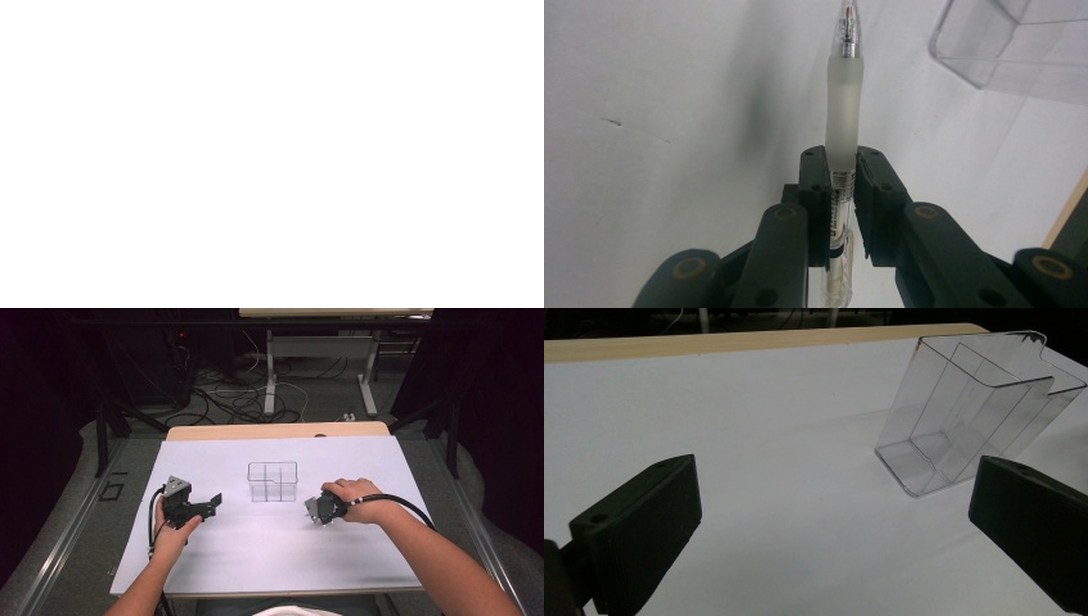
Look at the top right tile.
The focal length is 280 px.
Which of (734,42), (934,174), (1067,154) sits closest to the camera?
(734,42)

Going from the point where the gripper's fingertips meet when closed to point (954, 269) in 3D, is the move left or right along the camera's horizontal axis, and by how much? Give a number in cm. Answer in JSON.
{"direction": "right", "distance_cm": 1.7}

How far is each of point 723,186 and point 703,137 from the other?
2.4 centimetres

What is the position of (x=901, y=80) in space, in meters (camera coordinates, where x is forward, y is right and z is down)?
(0.149, 0.046, -0.039)

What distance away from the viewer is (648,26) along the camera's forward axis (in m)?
0.097

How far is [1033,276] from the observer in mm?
52

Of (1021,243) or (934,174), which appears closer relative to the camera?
(934,174)

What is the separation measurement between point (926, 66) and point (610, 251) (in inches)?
6.94

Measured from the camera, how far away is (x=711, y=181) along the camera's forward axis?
0.124m

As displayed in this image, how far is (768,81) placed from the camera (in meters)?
0.120

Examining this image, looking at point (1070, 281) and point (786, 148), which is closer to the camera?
point (1070, 281)

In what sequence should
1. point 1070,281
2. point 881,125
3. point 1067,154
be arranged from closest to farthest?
point 1070,281, point 881,125, point 1067,154

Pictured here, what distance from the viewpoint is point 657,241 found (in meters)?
0.123

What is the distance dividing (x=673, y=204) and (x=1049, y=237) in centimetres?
41.6

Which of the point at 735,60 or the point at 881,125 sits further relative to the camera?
the point at 881,125

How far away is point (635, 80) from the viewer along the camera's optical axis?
10.0cm

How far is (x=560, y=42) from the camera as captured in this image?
89 millimetres

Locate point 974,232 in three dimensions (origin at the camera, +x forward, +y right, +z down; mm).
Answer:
(230, 132, 66)

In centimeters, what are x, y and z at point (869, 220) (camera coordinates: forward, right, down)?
(8.1, 1.6, 1.9)

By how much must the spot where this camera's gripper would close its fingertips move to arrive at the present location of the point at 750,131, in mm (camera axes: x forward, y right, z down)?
(11, -37, -16)

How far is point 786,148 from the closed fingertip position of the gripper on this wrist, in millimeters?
32

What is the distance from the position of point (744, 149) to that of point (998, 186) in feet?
0.677

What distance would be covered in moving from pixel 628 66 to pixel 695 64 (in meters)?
0.022

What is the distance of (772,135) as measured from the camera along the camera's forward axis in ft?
0.421

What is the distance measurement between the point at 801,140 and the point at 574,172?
0.090m

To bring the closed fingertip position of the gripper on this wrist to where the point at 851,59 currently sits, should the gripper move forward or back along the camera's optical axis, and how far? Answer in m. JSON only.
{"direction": "back", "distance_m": 0.027}

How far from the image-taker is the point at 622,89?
10.0cm
